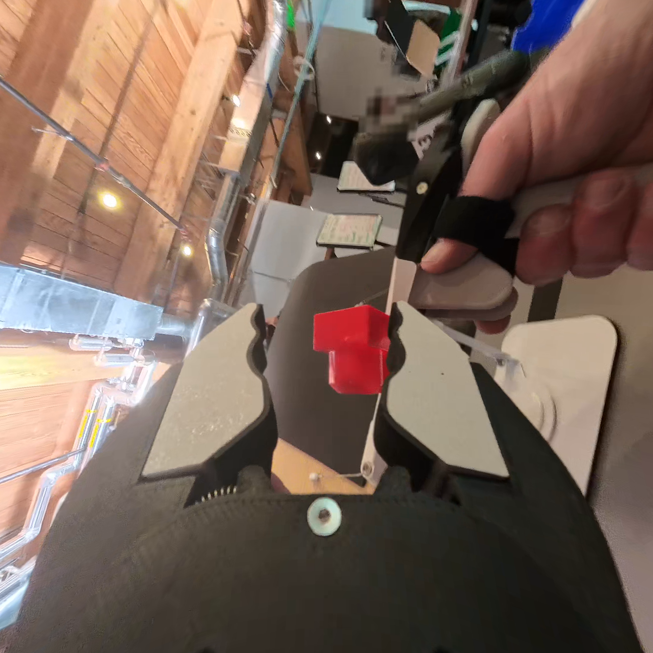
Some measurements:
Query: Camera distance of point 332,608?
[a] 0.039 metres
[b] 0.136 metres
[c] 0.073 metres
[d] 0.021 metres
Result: a
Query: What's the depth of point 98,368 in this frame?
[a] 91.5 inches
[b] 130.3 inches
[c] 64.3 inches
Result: a
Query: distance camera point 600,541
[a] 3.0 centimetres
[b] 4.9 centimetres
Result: b
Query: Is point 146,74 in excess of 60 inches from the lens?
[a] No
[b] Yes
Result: b
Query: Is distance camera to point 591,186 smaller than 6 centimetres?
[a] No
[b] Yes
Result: a
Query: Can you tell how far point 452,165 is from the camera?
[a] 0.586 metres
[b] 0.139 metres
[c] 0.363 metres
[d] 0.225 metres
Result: b
